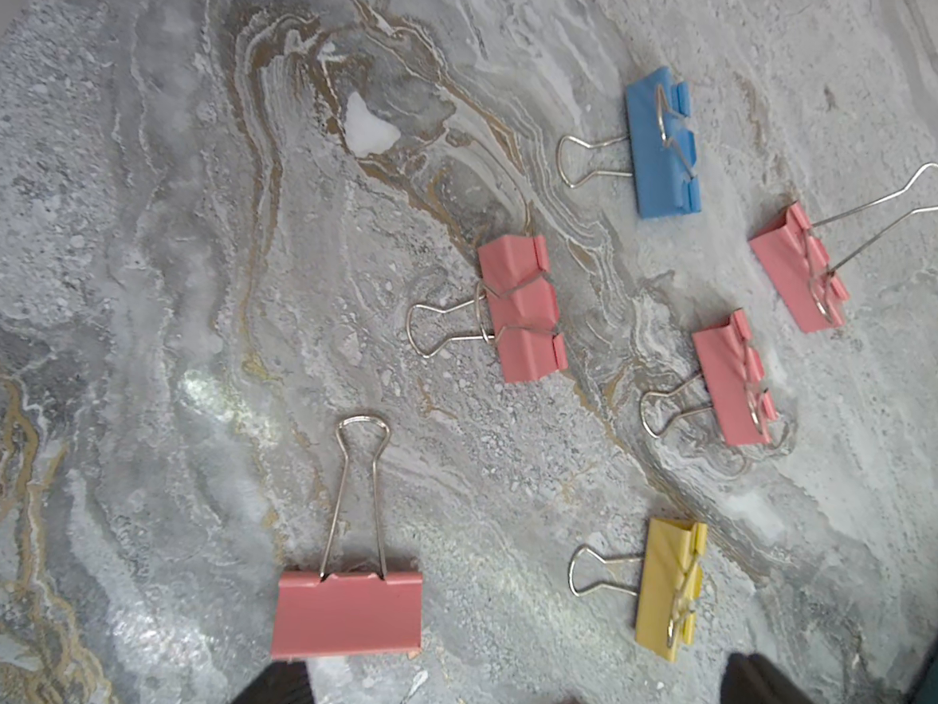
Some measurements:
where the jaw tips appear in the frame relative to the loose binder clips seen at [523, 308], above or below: Below
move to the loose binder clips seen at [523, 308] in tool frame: Right: 0.3 centimetres; up: 1.8 centimetres; forward: 12.4 centimetres
